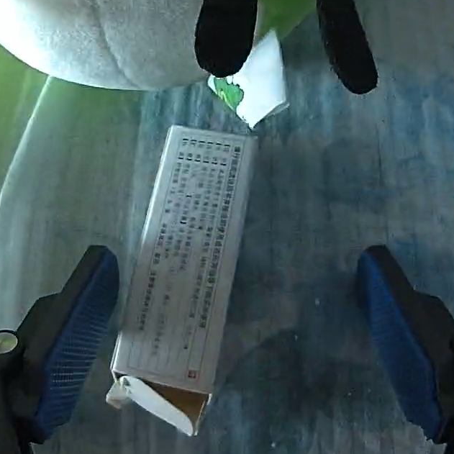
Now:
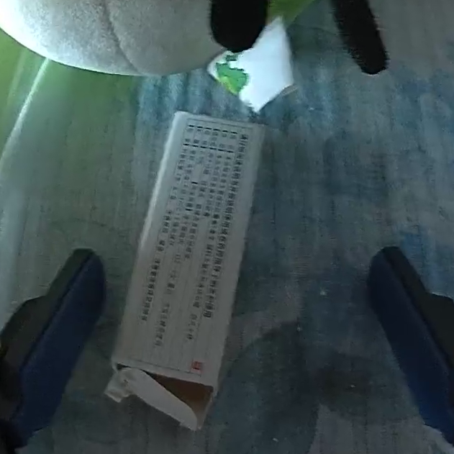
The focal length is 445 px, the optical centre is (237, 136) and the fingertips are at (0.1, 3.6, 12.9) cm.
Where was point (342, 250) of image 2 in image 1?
[336, 258]
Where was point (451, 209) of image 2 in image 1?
[451, 216]
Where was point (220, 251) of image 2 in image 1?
[214, 263]
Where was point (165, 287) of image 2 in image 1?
[161, 298]
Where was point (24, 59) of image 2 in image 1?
[30, 74]
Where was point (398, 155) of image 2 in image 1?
[397, 163]
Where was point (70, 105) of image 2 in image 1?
[73, 118]
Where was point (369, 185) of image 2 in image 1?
[367, 193]
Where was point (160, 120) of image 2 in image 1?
[161, 131]
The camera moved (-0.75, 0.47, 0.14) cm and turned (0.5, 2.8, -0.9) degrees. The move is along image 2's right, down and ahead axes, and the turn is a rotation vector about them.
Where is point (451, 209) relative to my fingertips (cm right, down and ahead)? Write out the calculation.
Match in image 1: (451, 216)
Lens distortion: large, but it has little effect on this depth
With the camera's turn undone = (451, 216) rotated by (-0.5, -2.8, 0.9) degrees = (424, 221)
Shift in x = 424 - 451 = -27 px
Pixels from centre = 424 - 237 = 187 px
Depth = (focal length * move right - pixels from centre * move ahead) / shift = (445 * (-0.75) - 187 * 0.14) / (-27) = (-333.75 - 26.18) / (-27) = -359.93 / (-27) = 13.3 cm
Right of the camera ≈ 7.1 cm
Down from the camera ≈ 2.4 cm
Offset = (right, down, depth) - fingertips = (7.1, 2.4, 13.3) - (0.1, 3.6, 12.9) = (7.0, -1.2, 0.4) cm
Between the fingers? no
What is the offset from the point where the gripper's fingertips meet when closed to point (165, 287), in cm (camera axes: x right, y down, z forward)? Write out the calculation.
Match in image 1: (161, 298)
Lens distortion: large, but it has little effect on this depth
With the camera's turn undone = (161, 298) rotated by (-0.5, -2.8, 0.9) degrees = (136, 303)
Shift in x = 136 - 165 = -29 px
Pixels from centre = 136 - 237 = -101 px
Depth = (focal length * move right - pixels from centre * move ahead) / shift = (445 * (-0.75) - (-101) * 0.14) / (-29) = (-333.75 - (-14.14)) / (-29) = -319.61 / (-29) = 11.0 cm
Right of the camera ≈ -1.9 cm
Down from the camera ≈ 3.9 cm
Offset = (right, down, depth) - fingertips = (-1.9, 3.9, 11.0) - (0.1, 3.6, 12.9) = (-2.0, 0.3, -1.9) cm
Between the fingers? yes
